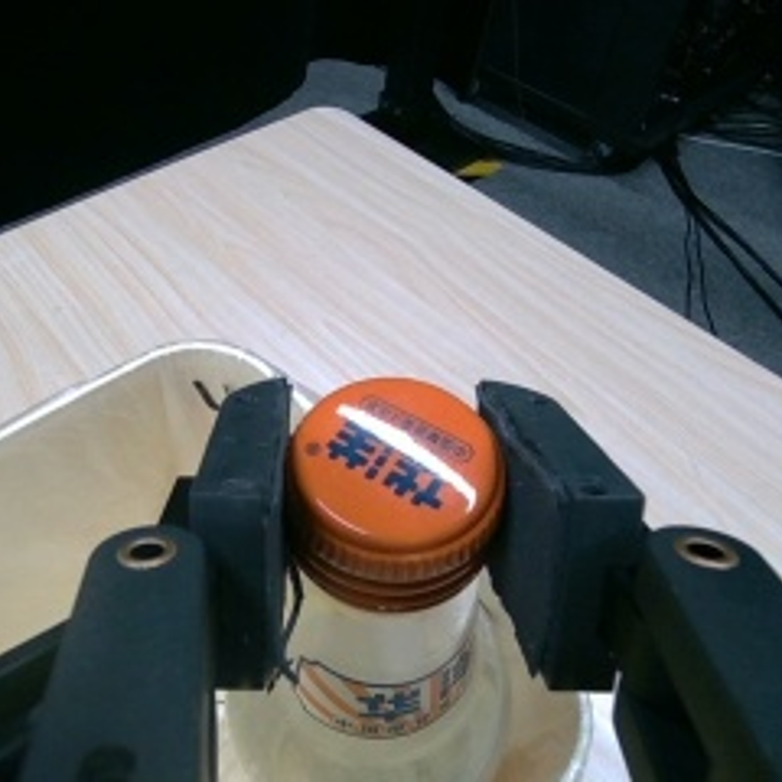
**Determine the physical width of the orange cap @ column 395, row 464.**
about 2.5 centimeters

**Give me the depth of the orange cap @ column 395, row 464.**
about 8.7 centimeters

